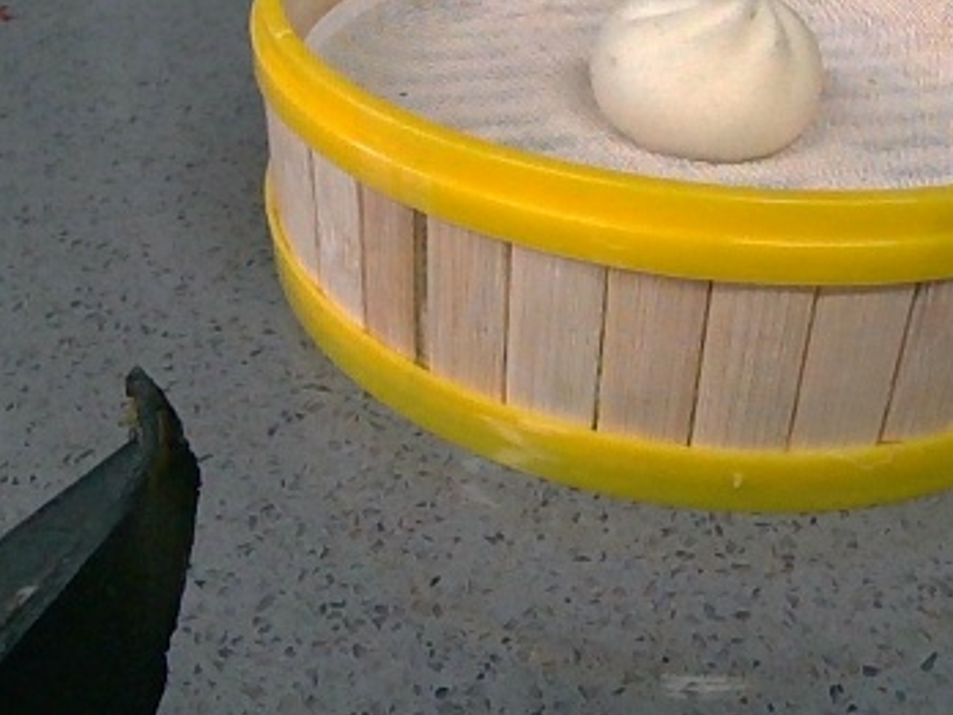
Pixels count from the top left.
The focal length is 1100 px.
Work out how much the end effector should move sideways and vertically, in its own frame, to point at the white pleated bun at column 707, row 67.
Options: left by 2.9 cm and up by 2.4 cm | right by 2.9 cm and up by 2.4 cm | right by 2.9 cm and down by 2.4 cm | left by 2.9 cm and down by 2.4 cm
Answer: right by 2.9 cm and down by 2.4 cm
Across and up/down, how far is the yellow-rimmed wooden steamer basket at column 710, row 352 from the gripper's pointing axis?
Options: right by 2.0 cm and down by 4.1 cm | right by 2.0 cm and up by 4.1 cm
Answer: right by 2.0 cm and down by 4.1 cm
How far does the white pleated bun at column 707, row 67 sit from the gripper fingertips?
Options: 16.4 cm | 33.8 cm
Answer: 16.4 cm
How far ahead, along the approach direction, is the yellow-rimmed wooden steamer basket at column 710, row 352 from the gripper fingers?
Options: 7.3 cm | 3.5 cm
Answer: 7.3 cm
